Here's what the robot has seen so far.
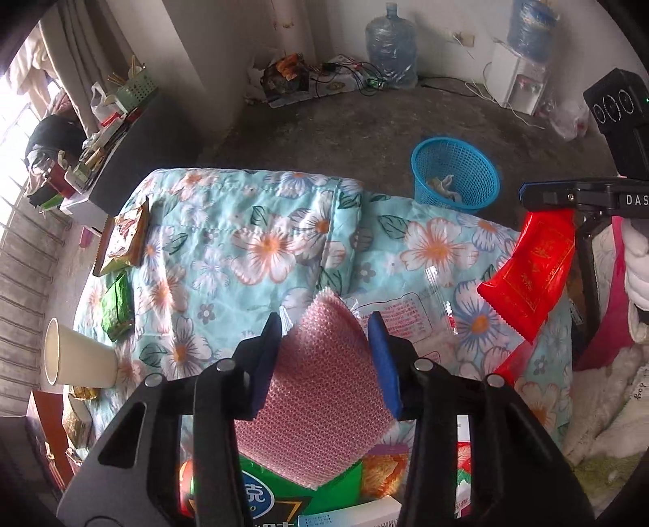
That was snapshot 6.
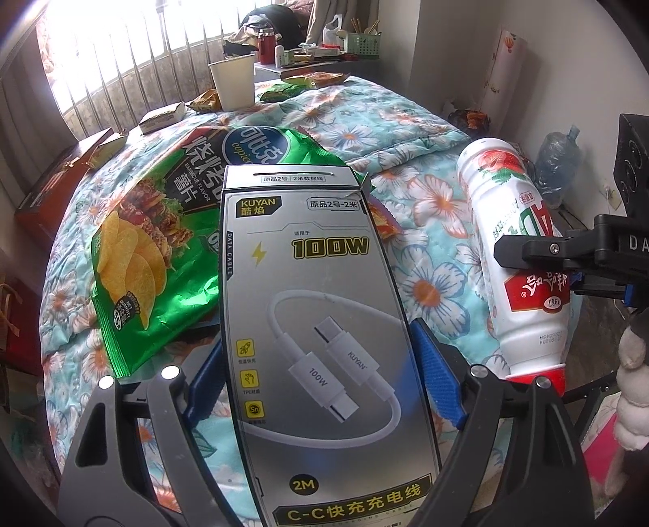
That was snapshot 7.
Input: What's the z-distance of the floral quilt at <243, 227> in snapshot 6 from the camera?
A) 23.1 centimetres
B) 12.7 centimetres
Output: A
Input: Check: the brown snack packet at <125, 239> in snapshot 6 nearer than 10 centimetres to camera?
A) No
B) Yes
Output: A
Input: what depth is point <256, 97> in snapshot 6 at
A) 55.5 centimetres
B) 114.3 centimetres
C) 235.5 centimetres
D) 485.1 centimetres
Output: B
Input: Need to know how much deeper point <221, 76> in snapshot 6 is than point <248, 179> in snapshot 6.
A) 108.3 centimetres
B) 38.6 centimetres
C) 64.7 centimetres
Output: C
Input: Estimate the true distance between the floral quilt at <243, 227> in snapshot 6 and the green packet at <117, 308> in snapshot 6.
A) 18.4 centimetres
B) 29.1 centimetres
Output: A
